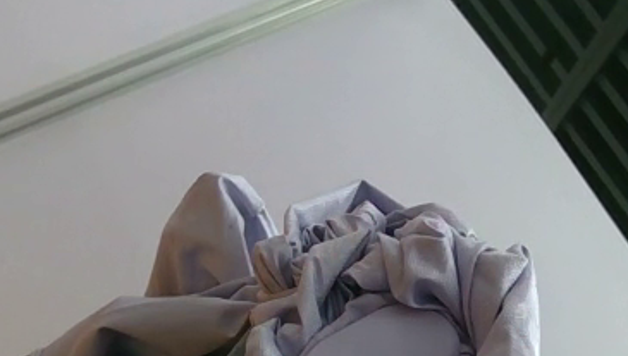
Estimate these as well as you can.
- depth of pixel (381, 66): 96 cm
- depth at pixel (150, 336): 14 cm
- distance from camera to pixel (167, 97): 92 cm
